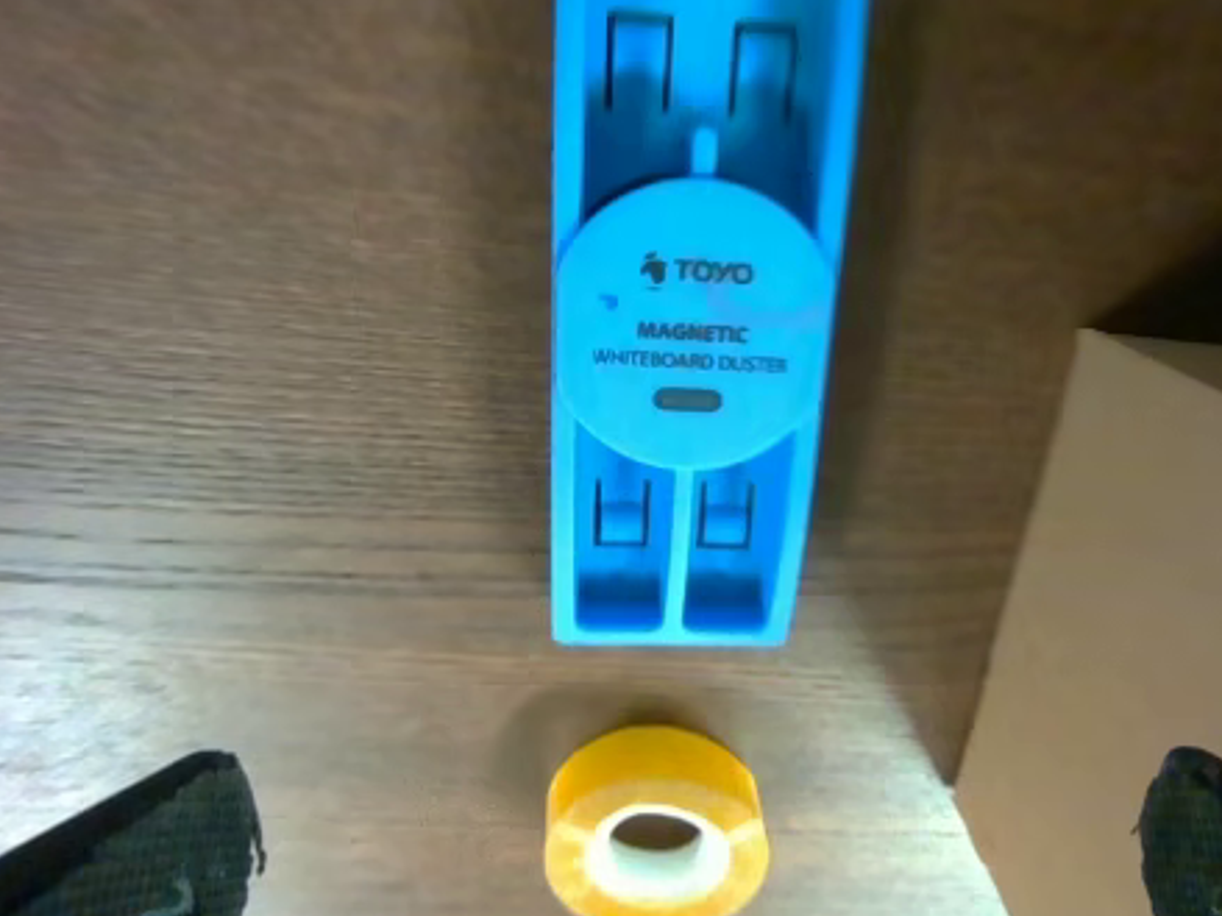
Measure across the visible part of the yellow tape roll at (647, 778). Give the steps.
True size ≈ 5.4 cm
Edge pixels: (549, 831), (764, 831)
Size in pixels = 764 - 549 = 215 px
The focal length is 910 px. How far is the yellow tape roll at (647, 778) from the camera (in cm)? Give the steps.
Depth = focal length · true size / size in pixels = 910 · 5.4 / 215 = 22.9 cm
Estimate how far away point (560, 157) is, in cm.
16.1
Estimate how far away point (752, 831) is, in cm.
22.9
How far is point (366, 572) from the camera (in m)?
0.210
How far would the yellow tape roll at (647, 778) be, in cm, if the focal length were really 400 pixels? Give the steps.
Depth = focal length · true size / size in pixels = 400 · 5.4 / 215 = 10.0 cm
